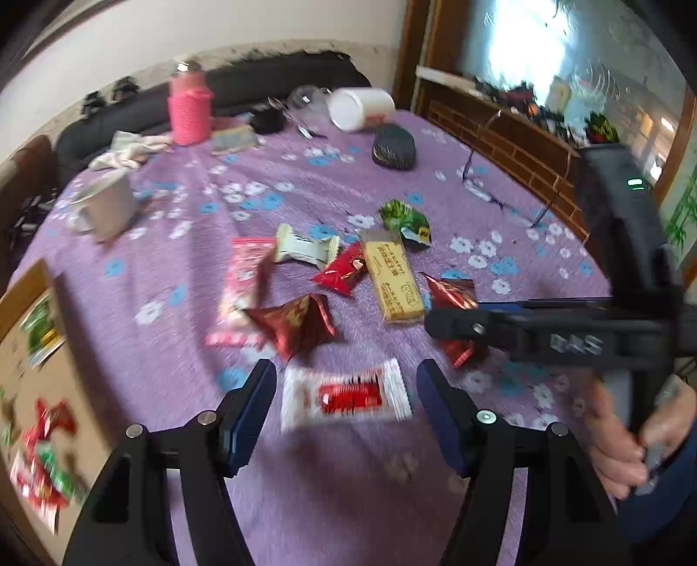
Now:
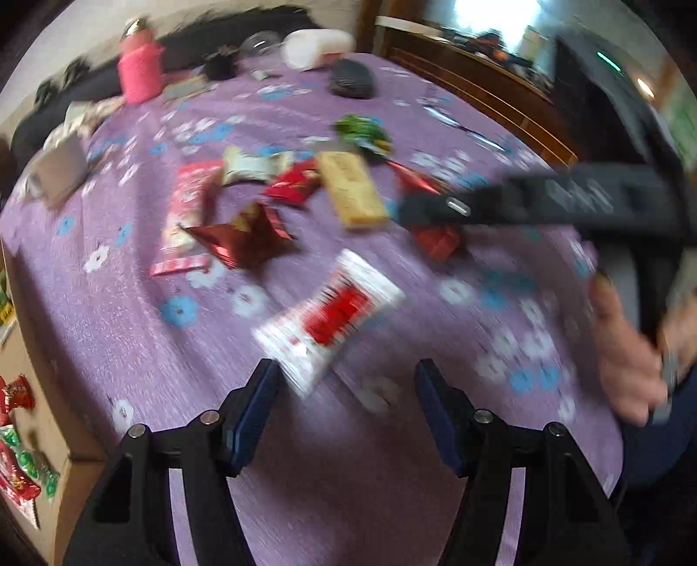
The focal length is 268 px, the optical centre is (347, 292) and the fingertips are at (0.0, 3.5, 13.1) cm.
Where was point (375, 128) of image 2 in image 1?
[417, 215]
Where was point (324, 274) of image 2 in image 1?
[365, 364]
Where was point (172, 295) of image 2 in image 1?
[227, 366]
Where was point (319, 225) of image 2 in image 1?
[363, 315]
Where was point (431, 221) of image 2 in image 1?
[455, 337]
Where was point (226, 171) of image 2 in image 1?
[279, 249]
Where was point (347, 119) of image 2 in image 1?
[392, 205]
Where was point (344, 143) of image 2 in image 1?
[388, 230]
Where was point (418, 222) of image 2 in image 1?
[444, 336]
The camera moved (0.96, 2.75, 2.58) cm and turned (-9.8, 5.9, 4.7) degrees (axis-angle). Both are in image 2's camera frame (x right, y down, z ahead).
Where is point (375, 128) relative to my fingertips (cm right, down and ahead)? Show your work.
Match in image 1: (417, 215)
Lens distortion: too large to triangulate
Depth by eye ≈ 20.1 cm
Right of the camera ≈ 2.5 cm
Down from the camera ≈ -14.3 cm
From the fingertips = (right, down, depth) − fingertips = (2.5, -14.3, 20.1) − (0.0, 3.5, 13.1) = (2.5, -17.8, 7.0) cm
Would closing now pinch that exact spot? no
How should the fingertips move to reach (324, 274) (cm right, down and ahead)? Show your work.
Match in image 1: (365, 364)
Lens distortion: small
With the camera's turn undone = (365, 364) rotated by (9.8, -5.9, -4.7) degrees = (341, 316)
Disparity in y = 316 − 274 = 42 px
Pixels from centre = 316 − 292 = 24 px
Depth = (focal length × move down − pixels from centre × move ahead) / disparity = (268 × 2.75 − 24 × 2.58) / 42 = (737 − 61.92) / 42 = 675.08 / 42 = 16.1 cm
Right of the camera = (x − centre x) × depth / focal length = (324 − 347) × 16.1 / 268 = -1.4 cm
Down from the camera = (y − centre y) × depth / focal length = (274 − 292) × 16.1 / 268 = -1.1 cm
From the fingertips = (right, down, depth) − fingertips = (-1.4, -1.1, 16.1) − (0.0, 3.5, 13.1) = (-1.4, -4.6, 3.0) cm
Would closing now pinch that exact spot? no
